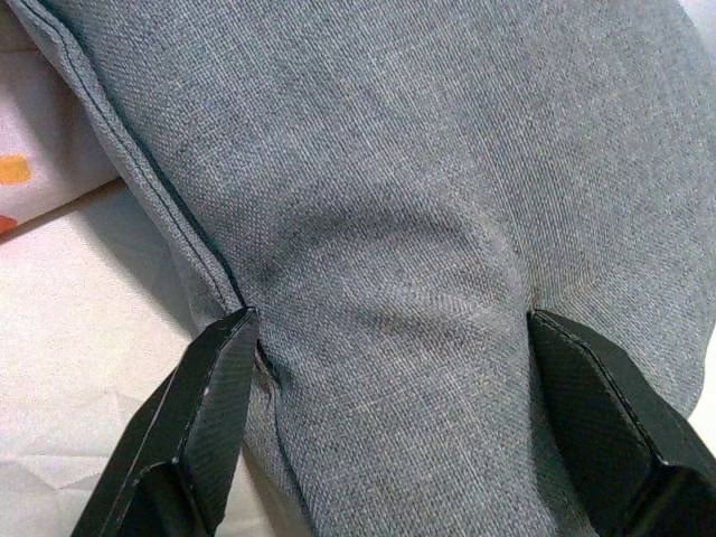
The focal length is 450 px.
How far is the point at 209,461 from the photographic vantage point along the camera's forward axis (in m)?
0.07

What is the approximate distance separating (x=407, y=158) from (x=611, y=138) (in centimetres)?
5.6

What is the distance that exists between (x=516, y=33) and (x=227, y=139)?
0.07 meters

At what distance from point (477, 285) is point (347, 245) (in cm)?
2.9

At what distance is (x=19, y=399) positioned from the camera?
118 mm

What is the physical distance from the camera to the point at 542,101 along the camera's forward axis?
107 millimetres

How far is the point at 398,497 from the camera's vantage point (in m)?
0.09

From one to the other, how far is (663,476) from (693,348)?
0.226ft

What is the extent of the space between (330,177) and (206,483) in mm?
62

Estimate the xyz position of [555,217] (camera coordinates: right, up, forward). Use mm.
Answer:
(48, 11, 111)

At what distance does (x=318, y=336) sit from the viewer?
0.10 metres

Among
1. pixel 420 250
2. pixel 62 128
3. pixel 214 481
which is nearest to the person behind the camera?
pixel 214 481

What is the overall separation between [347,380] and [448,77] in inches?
2.84

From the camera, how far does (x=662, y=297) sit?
118 millimetres

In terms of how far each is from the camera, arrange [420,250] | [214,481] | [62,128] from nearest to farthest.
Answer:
1. [214,481]
2. [420,250]
3. [62,128]

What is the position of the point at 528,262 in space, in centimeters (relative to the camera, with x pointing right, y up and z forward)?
(4.1, 0.0, 11.0)

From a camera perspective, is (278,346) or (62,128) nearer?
(278,346)

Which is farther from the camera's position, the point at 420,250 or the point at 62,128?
the point at 62,128

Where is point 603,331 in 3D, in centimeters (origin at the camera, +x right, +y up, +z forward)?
(6.2, -1.8, 11.4)

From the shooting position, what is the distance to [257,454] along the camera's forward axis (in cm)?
9.8

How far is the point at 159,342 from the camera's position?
0.449 ft

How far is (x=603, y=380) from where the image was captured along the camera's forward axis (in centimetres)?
8.1
